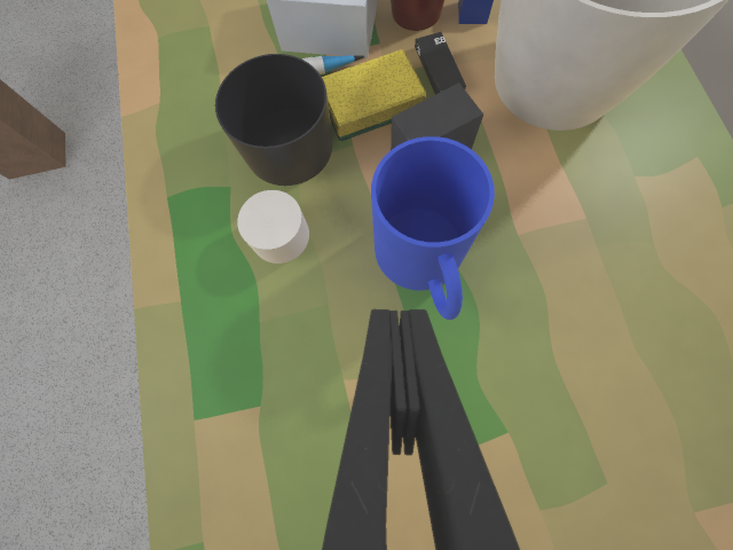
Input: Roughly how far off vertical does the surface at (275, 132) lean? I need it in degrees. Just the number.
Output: 90
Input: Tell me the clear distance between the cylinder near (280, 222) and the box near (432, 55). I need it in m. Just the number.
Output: 0.177
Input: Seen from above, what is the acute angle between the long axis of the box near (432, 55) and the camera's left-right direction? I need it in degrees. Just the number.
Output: 73
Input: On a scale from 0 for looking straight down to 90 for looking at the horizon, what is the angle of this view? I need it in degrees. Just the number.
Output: 17
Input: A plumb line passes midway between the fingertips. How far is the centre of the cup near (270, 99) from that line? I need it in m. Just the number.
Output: 0.233
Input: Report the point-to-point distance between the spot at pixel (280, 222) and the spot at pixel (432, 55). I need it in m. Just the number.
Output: 0.231
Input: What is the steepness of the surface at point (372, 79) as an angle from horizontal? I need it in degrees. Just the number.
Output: 0
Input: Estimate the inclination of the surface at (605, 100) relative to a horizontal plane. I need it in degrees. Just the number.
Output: 80
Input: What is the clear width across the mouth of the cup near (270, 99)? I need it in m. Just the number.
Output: 0.088
